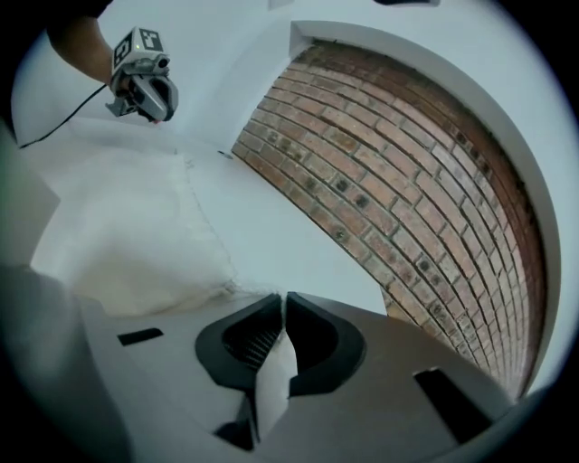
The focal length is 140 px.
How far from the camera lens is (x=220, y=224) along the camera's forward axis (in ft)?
0.587

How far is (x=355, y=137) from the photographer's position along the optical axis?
361mm

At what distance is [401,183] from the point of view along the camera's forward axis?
12.72 inches

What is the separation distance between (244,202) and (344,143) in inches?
14.14

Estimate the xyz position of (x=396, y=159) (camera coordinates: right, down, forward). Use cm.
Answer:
(32.6, -19.8, 31.8)

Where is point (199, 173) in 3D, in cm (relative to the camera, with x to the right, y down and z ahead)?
(-18.6, -11.3, 25.1)

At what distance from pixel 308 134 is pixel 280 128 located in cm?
12.4

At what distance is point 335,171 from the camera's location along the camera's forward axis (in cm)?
40.3

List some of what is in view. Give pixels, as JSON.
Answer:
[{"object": "bag", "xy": [127, 226]}]

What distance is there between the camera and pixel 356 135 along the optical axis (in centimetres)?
35.7

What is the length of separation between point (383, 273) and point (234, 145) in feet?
2.593

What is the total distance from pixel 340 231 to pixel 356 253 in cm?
8.8

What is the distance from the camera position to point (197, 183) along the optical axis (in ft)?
0.721

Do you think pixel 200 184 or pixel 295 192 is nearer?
pixel 200 184

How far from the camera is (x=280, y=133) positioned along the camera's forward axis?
46.2 cm

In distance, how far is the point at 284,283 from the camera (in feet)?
0.546

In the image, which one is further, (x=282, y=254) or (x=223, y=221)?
(x=282, y=254)

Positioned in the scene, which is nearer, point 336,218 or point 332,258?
point 332,258
